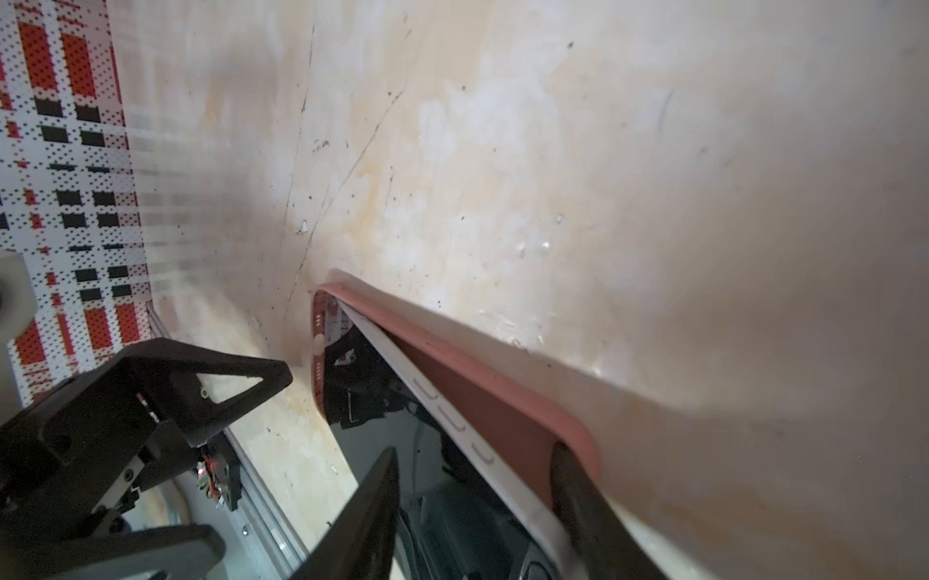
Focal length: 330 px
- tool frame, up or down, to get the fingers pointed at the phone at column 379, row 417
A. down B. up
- A
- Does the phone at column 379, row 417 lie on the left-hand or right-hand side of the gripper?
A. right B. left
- B
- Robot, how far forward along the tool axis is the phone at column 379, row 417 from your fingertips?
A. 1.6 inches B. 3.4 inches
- A
